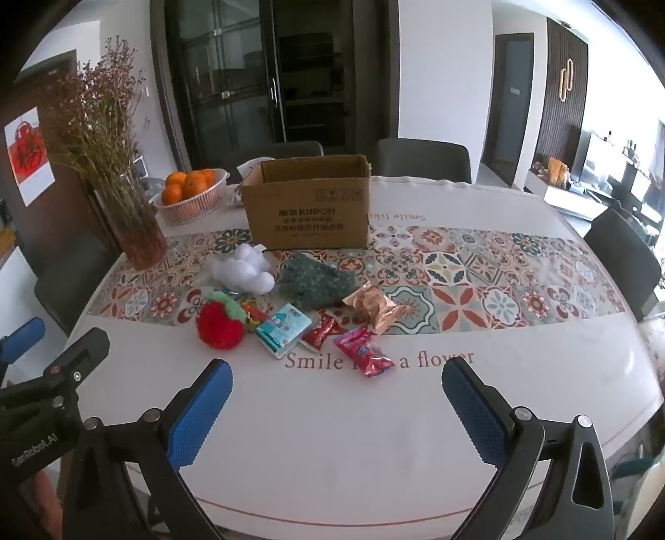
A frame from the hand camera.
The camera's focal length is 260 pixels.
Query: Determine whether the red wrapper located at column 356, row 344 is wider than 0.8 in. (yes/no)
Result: yes
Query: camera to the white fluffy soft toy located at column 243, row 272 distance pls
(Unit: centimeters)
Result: 41.0 cm
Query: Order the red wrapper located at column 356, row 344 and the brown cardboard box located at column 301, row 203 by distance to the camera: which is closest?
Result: the red wrapper
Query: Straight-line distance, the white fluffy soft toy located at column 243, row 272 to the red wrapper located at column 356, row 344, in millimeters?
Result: 220 mm
